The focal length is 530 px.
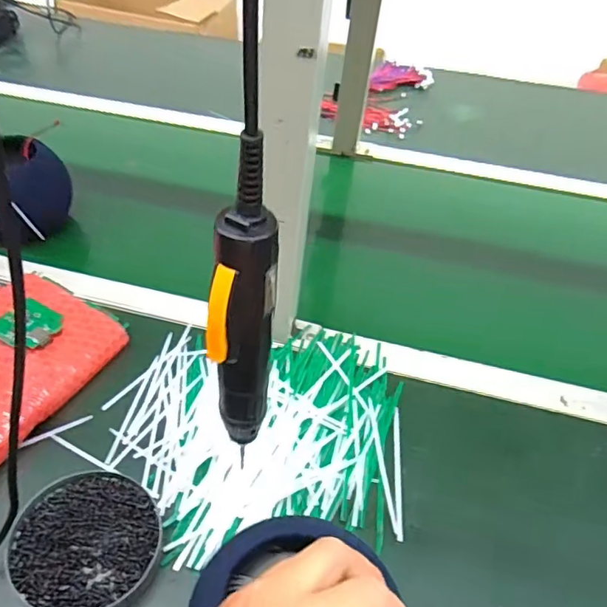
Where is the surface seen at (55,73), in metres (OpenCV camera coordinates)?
(-0.579, -0.527, 1.262)

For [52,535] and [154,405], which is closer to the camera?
[52,535]

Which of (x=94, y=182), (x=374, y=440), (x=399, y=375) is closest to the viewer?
(x=374, y=440)

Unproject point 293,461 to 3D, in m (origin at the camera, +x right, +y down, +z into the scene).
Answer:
(-0.009, 0.141, 0.453)

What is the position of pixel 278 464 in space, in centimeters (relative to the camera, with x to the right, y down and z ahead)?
(-2.2, 14.2, 44.7)

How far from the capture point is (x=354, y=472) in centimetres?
45.9

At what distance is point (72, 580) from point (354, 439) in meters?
0.261

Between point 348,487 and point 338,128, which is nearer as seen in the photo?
point 348,487

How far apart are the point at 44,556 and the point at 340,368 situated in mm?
316

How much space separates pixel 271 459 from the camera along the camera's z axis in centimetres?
44.9

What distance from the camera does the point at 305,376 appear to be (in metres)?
0.530

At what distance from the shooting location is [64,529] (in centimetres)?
38.2

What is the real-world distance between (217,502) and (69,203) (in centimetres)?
47.8

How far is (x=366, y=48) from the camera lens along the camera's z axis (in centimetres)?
80.3

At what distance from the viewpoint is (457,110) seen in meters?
1.053

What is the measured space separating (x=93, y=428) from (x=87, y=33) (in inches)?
44.69

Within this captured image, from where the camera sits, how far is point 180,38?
147.4cm

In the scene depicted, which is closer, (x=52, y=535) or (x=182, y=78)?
(x=52, y=535)

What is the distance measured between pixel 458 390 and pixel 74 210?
0.540m

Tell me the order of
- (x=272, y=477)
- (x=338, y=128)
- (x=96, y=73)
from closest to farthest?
(x=272, y=477), (x=338, y=128), (x=96, y=73)

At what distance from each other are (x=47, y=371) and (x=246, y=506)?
0.748 feet

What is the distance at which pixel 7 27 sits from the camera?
1120 millimetres

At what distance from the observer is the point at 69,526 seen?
0.383m
